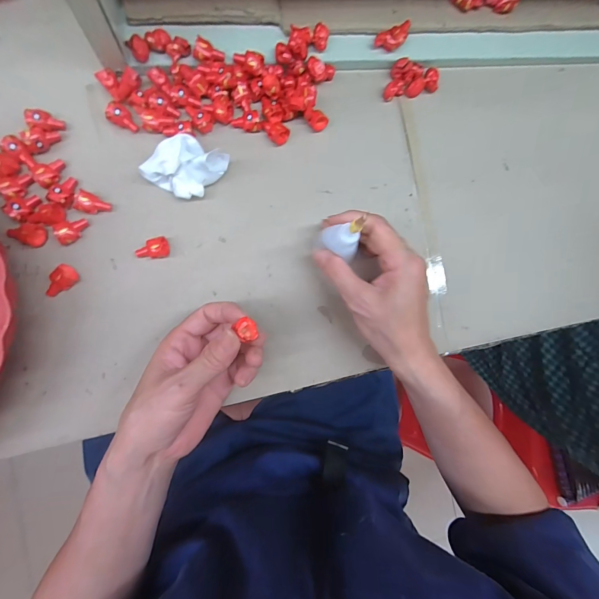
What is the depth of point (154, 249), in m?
0.272
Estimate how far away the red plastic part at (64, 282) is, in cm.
26.7
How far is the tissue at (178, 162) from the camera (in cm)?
27.5
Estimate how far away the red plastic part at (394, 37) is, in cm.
31.3
